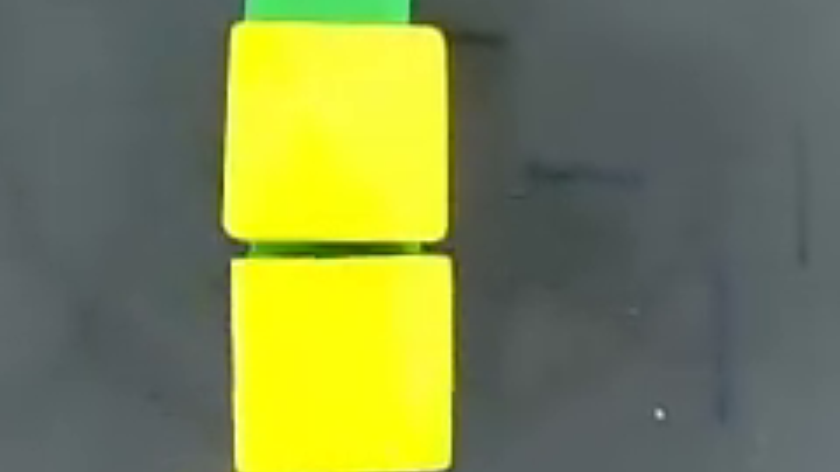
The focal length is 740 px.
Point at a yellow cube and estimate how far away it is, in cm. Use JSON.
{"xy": [344, 344], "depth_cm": 8.9}
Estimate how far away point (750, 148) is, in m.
0.195
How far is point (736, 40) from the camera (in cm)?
19.7
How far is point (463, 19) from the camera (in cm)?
19.3
